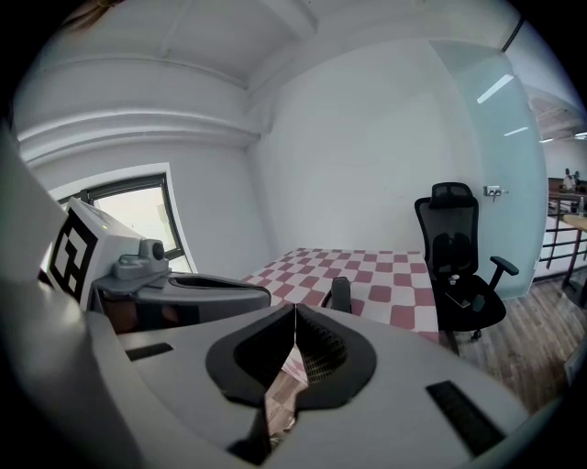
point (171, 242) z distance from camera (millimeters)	1255
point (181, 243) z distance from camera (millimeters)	1280
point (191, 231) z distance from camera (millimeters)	1167
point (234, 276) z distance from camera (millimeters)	1528
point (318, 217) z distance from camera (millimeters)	1427
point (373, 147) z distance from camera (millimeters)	940
